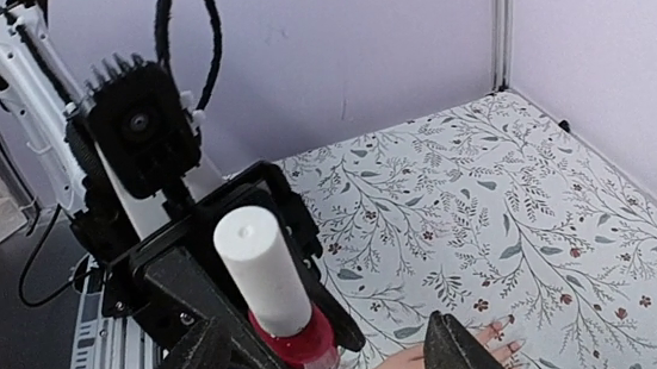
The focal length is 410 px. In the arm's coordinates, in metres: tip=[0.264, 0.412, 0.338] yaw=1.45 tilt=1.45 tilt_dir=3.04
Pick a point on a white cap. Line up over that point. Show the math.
White cap: at (249, 242)
Going straight down, the gripper lands: below the image
Error right in the image: about -0.010 m
Error up in the image: about 0.006 m
Image right, in the arm's axes = (cos(yaw), sin(yaw)) = (cos(1.45), sin(1.45)) = (0.121, 0.993)
Image up, in the arm's axes = (-sin(yaw), cos(yaw)) = (-0.993, 0.121)
Move = error right * image right + error up * image up = -0.010 * (0.121, 0.993) + 0.006 * (-0.993, 0.121) = (-0.007, -0.009) m
Target = tip + move = (0.264, 0.412) + (-0.007, -0.009) = (0.257, 0.403) m
Length of the move = sqrt((-0.007)^2 + (-0.009)^2) = 0.011 m
Lined up before the move (within 0.02 m)? 0.011 < 0.02, so yes
